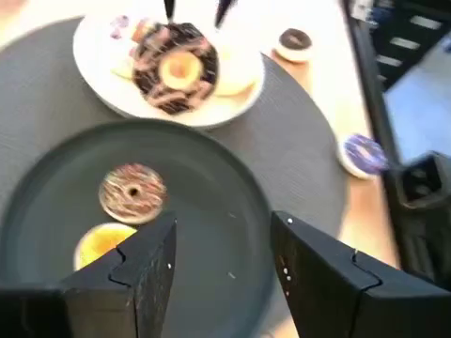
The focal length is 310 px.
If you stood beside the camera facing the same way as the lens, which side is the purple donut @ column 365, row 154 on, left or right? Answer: right
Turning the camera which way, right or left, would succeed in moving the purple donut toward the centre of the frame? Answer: right
